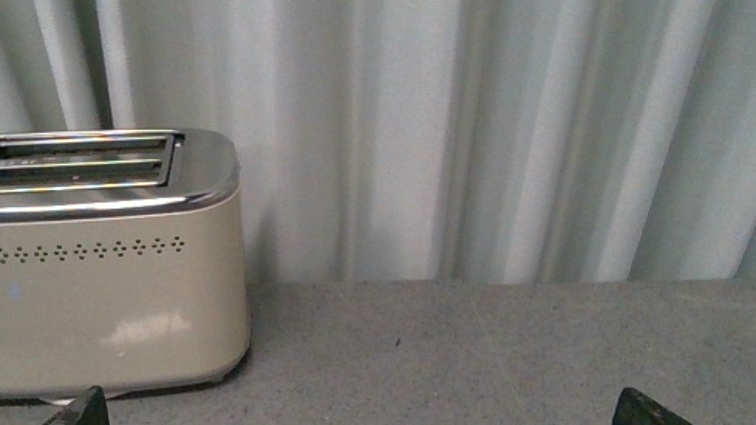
What forward distance along the gripper's pointing direction separates the fingertips from the toaster near (71, 261)? Give it in millimetres. Just the number.
298
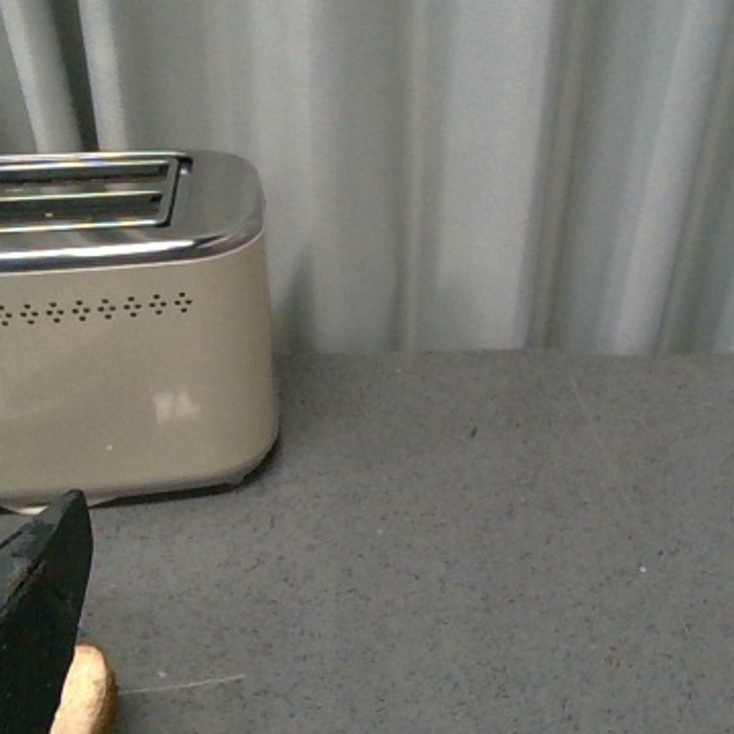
What forward distance along the gripper's pointing direction separates the fingertips from the toaster near (43, 326)? Give it in millimetres. Just the number.
298
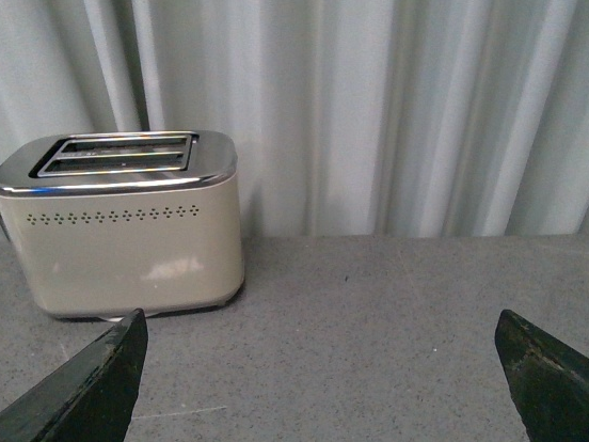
What forward distance along the gripper's pointing direction separates the fingertips from the toaster near (120, 220)? Give it in millimetres. Just the number.
297
